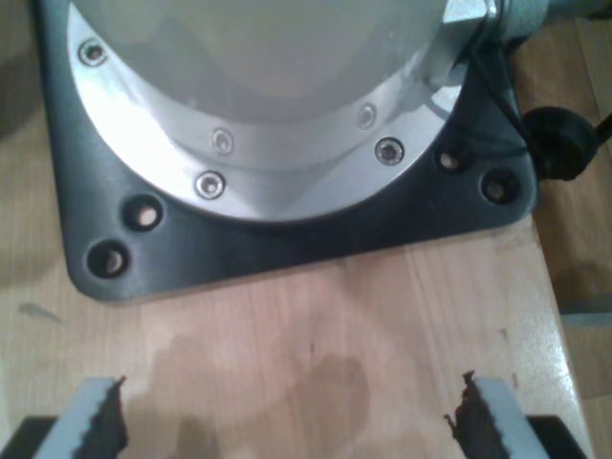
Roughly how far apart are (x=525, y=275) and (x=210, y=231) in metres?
0.10

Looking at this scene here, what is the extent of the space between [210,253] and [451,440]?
9.2 centimetres

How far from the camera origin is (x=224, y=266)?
179mm

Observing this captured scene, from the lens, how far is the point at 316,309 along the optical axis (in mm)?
182

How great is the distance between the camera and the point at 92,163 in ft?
0.59

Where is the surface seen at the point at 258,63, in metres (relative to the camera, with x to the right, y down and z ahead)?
(-0.009, -0.033, 0.112)

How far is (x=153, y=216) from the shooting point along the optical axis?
0.604 feet

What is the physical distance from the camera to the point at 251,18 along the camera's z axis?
0.10 meters

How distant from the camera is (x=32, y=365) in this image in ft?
0.58

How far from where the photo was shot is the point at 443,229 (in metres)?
0.18

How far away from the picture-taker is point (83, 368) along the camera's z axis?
177mm

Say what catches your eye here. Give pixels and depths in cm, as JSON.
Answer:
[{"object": "dark base plate", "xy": [288, 240], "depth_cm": 18.0}]

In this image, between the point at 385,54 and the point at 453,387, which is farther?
the point at 453,387

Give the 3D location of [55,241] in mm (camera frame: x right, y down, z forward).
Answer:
(-78, 2, 183)

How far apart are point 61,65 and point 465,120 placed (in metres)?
0.13

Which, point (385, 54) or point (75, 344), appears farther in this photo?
point (75, 344)

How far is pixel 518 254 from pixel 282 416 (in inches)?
3.52
